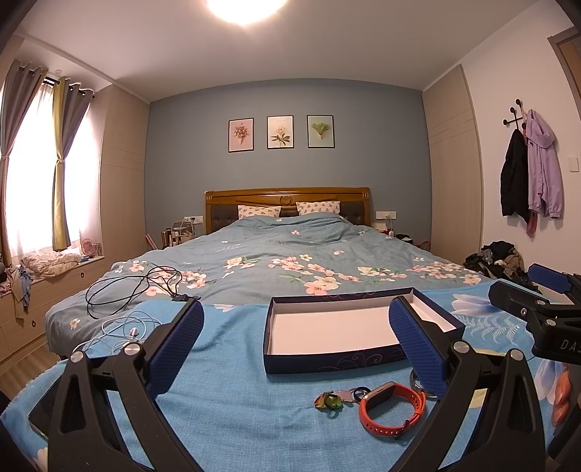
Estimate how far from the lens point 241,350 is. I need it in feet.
1 foot.

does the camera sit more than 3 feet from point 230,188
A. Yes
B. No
A. Yes

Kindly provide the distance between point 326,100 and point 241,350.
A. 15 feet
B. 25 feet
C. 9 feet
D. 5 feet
C. 9 feet

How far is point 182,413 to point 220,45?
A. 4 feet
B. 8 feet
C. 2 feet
B. 8 feet

